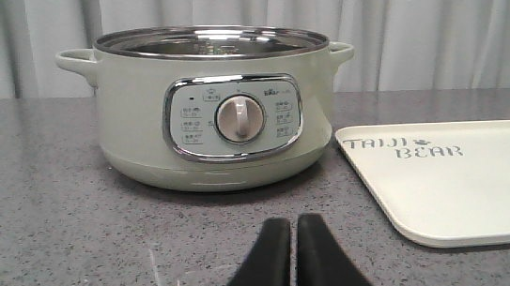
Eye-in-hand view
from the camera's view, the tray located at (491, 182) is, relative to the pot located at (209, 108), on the right.
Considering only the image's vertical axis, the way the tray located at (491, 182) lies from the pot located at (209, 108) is down.
